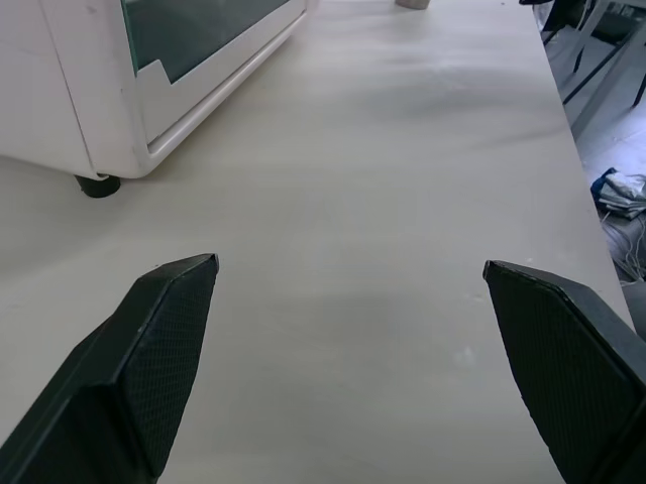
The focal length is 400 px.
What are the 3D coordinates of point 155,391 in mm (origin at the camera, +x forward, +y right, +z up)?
(66, -28, -25)

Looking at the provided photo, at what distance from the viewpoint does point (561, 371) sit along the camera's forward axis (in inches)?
2.75

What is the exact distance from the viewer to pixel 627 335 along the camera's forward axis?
2.52 inches

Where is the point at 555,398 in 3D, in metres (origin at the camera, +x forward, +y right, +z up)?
(0.071, 0.042, -0.028)

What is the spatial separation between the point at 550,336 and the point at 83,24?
17.1 cm

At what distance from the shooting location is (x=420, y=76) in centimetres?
34.6

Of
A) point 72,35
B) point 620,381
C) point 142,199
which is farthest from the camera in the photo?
point 142,199

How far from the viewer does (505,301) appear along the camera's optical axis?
0.299 feet

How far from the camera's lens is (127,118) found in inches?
6.53

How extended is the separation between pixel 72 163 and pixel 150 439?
0.548 feet

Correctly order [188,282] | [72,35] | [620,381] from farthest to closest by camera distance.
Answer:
[72,35] > [188,282] > [620,381]

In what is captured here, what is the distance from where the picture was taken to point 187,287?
0.264 feet

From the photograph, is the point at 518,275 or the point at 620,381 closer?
the point at 620,381

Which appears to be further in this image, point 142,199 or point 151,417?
point 142,199

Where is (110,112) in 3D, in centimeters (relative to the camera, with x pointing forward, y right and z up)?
(16.3, -8.7, 5.5)

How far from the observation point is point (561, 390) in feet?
0.229

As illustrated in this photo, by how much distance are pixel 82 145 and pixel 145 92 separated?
0.038 metres

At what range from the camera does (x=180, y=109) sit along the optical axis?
0.205 meters

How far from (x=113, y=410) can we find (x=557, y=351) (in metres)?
0.074

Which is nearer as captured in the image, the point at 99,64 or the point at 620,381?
the point at 620,381

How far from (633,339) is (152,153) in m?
0.190

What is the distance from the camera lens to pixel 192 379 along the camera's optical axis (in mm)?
81

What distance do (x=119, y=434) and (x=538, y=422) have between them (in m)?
0.074
